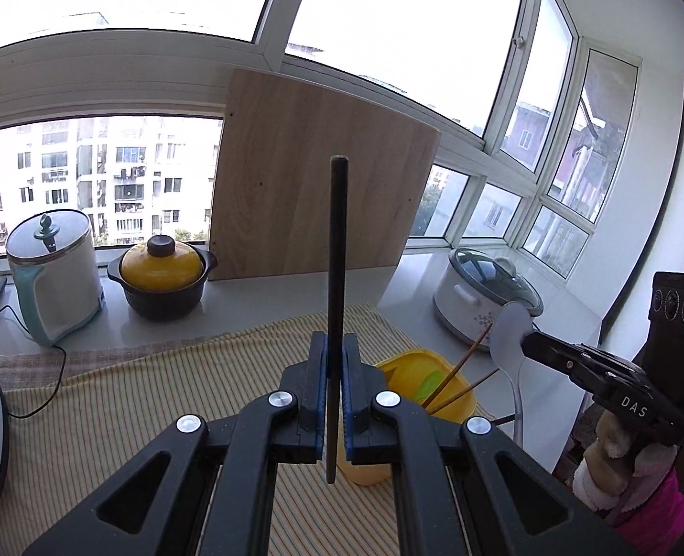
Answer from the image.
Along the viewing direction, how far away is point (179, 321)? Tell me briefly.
About 17.5 inches.
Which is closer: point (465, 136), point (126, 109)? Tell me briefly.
Point (126, 109).
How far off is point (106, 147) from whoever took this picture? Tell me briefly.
Depth: 14.9 inches.
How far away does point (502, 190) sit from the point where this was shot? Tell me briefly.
Depth: 51.0 inches.
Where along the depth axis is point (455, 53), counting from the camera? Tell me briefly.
26.5 inches from the camera.
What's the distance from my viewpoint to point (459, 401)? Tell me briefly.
Depth: 12.5 inches.
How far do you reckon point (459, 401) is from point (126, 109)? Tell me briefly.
Best guess: 26.2 inches.
